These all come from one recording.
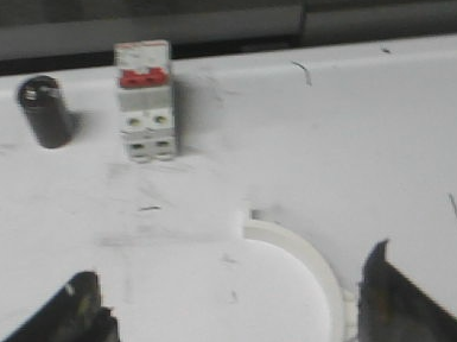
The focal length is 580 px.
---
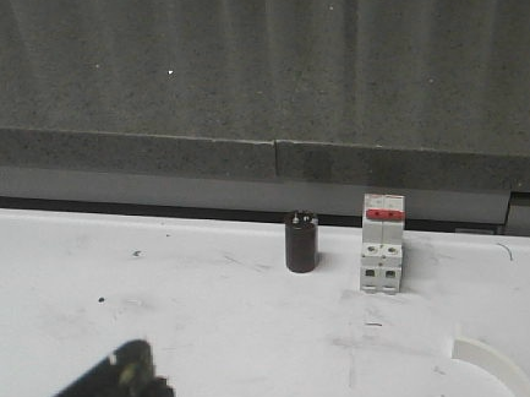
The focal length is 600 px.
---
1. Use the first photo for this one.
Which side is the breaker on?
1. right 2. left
2. left
